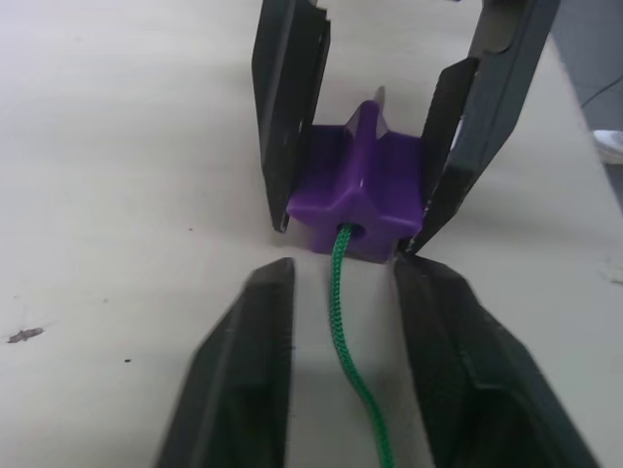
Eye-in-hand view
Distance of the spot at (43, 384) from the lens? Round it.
8 cm
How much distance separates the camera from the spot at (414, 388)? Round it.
8 cm
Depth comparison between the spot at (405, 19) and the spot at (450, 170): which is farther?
the spot at (405, 19)
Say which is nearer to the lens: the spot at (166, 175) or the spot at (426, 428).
the spot at (426, 428)
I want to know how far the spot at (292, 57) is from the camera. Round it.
8 cm
